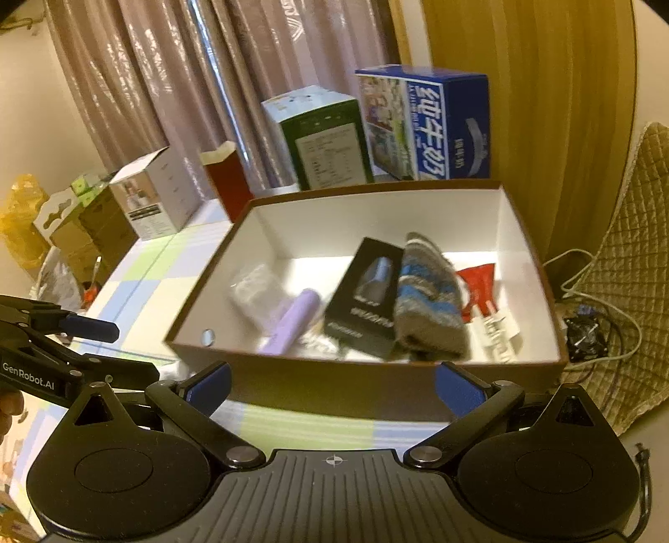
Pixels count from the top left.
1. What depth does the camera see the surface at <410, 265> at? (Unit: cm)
33.0cm
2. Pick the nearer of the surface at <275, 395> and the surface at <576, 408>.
The surface at <576, 408>
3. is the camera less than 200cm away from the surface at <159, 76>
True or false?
True
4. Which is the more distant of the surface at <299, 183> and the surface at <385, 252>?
The surface at <299, 183>
